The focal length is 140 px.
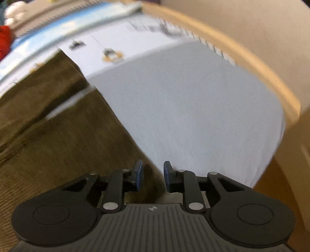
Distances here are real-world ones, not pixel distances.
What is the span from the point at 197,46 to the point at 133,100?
0.822 feet

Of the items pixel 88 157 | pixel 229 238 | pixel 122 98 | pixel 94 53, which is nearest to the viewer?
pixel 229 238

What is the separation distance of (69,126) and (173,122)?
6.73 inches

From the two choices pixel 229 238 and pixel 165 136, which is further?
pixel 165 136

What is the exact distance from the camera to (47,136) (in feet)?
0.65

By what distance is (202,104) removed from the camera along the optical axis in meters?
0.24

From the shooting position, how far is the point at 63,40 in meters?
0.44

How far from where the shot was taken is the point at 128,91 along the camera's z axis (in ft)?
0.85

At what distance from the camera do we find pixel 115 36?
0.40 metres

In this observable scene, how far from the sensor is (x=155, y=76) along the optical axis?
27.5 centimetres

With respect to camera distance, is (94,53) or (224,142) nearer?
(224,142)

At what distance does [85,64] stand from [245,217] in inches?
16.58

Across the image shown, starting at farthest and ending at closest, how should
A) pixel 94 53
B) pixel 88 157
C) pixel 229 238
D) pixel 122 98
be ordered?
1. pixel 94 53
2. pixel 122 98
3. pixel 88 157
4. pixel 229 238

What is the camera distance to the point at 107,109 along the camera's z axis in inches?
8.99

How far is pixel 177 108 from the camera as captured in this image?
23.5cm

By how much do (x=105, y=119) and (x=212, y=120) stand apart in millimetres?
172

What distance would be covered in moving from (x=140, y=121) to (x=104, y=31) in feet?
1.49

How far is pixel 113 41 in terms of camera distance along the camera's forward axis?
375mm

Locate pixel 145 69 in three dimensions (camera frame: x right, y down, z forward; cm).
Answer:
(-2.3, -13.5, 28.9)

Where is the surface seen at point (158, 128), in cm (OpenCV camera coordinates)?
(0.4, -0.5, 21.6)

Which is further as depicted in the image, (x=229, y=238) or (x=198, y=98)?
(x=198, y=98)

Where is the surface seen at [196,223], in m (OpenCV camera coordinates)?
(0.016, 0.036, 0.047)

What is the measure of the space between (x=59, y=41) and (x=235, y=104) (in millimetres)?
709
